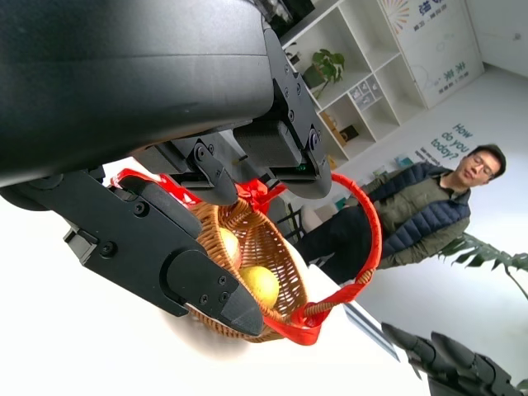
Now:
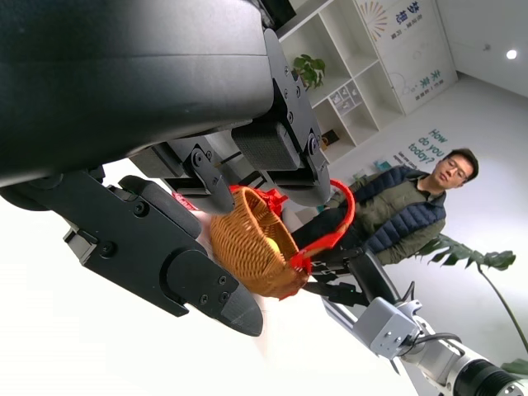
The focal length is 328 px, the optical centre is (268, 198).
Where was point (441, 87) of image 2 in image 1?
[466, 80]
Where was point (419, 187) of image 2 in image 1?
[442, 185]
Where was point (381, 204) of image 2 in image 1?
[402, 202]
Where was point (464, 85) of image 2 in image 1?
[490, 77]
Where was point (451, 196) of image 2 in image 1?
[476, 194]
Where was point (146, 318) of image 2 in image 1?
[164, 334]
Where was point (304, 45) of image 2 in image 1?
[323, 40]
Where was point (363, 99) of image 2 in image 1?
[383, 93]
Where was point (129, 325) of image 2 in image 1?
[147, 343]
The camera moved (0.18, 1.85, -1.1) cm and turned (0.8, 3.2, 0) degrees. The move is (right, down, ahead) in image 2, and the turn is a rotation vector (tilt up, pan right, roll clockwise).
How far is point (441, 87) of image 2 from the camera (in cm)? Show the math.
In image 1: (466, 80)
Lens distortion: small
With the camera's turn undone = (466, 80) rotated by (-0.8, -3.2, 0) degrees = (441, 89)
Parallax in y = 89 − 87 = 2 px, too small to triangulate
Depth ≈ 385.8 cm
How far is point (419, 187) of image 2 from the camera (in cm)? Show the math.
In image 1: (442, 185)
Lens distortion: small
With the camera's turn undone = (442, 185) rotated by (-0.8, -3.2, 0) degrees = (419, 190)
Parallax in y = 190 − 187 = 3 px, too small to triangulate
Depth ≈ 204.0 cm
